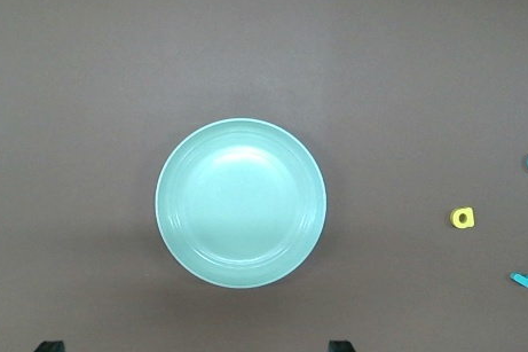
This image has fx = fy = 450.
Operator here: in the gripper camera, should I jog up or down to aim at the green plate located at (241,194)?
up
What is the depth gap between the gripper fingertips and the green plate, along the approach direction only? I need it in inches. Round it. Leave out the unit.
15
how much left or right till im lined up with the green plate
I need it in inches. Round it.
1 right
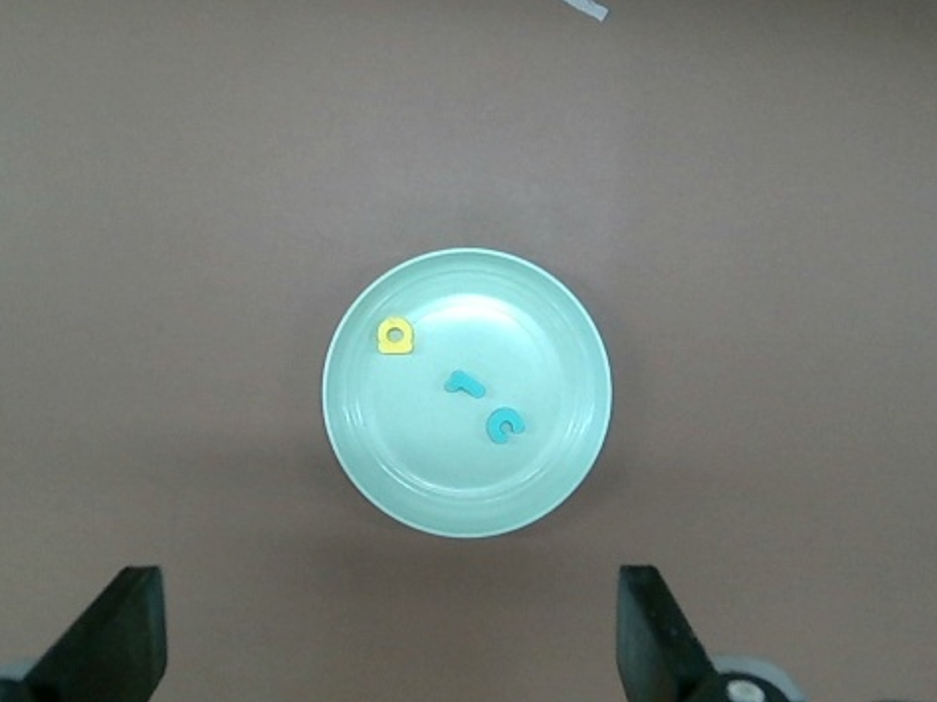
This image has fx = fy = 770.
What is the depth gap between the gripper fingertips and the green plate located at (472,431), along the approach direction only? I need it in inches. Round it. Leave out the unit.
15
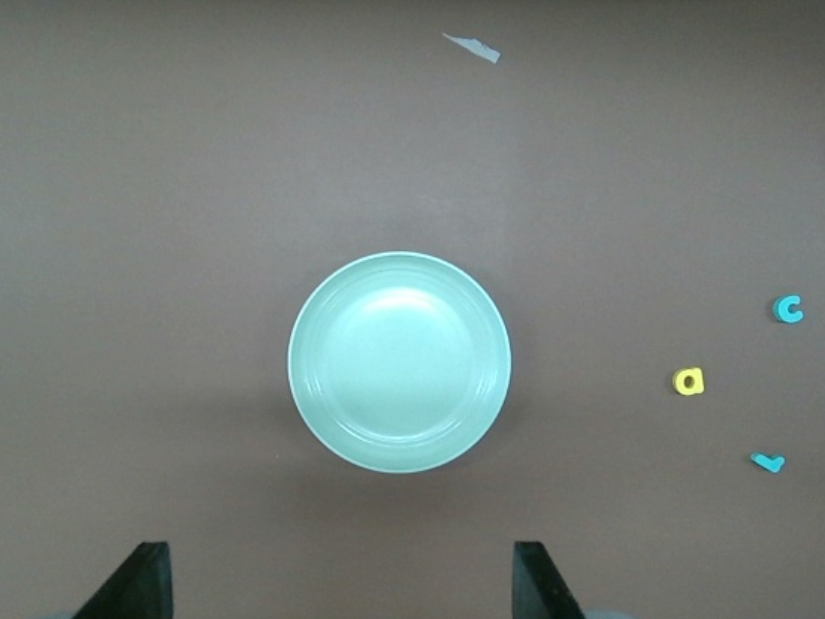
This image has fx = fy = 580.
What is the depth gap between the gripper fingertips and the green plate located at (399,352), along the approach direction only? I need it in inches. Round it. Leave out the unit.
15
